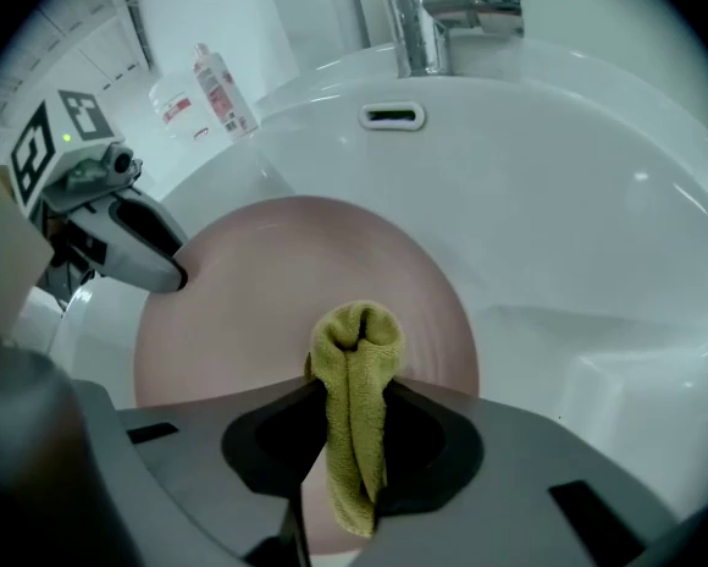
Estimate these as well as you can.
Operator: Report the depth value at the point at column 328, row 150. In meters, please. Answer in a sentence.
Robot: The point at column 328, row 150 has a depth from the camera of 0.156 m.
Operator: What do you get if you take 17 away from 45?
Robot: Taking 17 away from 45 leaves 28.
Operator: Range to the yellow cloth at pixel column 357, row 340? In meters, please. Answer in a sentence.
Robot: The scene depth at the yellow cloth at pixel column 357, row 340 is 0.093 m.
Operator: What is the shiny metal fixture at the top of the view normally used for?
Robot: Running water into the sink.
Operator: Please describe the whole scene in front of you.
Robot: My gripper is holding a folded yellow cloth over a round pink plate in a white sink. Another gripper with black-and-white markers on it is at the plate's left edge. A shiny faucet is at the top, and bottles stand on the far side of the sink.
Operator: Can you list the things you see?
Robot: I can see a pink plate, a yellow cloth, a white sink, a metal faucet, some bottles and two grippers.
